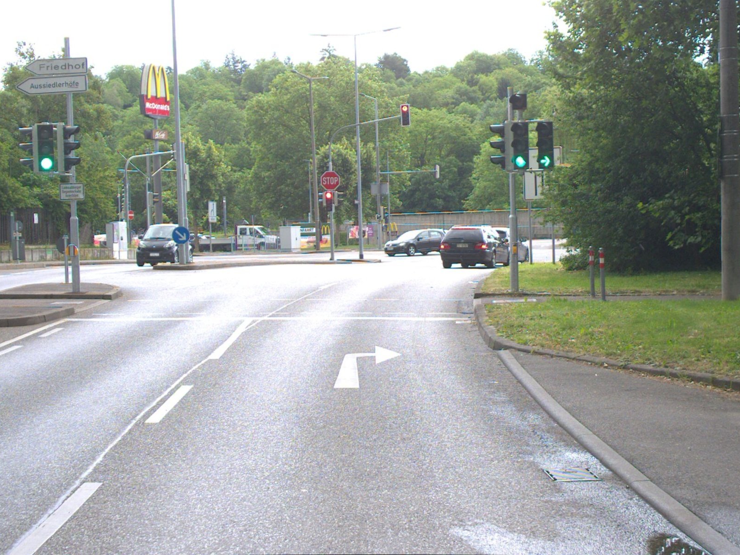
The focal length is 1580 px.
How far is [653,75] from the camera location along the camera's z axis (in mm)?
38097

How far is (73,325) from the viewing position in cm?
2437

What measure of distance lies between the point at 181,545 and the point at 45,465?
2872 millimetres

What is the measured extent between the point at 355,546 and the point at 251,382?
26.9 ft

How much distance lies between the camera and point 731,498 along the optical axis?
9248mm

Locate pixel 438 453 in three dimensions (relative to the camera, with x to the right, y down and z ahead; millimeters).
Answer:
(494, 1270, 11488)

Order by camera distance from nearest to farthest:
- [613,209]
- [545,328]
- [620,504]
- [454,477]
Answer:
[620,504] → [454,477] → [545,328] → [613,209]

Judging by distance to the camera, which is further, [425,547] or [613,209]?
[613,209]

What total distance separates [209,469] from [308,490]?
43.8 inches

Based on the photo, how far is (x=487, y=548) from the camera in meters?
8.12

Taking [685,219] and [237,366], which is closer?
[237,366]

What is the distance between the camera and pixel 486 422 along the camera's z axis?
13106mm

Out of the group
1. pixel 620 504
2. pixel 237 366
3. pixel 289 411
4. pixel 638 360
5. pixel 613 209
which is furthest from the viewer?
pixel 613 209

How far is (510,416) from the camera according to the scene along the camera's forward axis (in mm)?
13692

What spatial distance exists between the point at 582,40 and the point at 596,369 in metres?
23.5

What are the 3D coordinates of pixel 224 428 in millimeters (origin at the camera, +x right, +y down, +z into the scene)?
(-1164, 1201, 12700)

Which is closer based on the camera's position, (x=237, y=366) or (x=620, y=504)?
(x=620, y=504)

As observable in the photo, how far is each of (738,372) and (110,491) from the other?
7389mm

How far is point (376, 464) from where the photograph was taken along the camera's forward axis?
35.5 feet

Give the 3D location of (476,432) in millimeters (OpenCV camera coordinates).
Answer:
(843, 1223, 12603)

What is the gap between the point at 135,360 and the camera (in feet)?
61.1

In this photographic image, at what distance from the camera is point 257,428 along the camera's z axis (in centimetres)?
1270

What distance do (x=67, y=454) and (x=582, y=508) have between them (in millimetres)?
3933
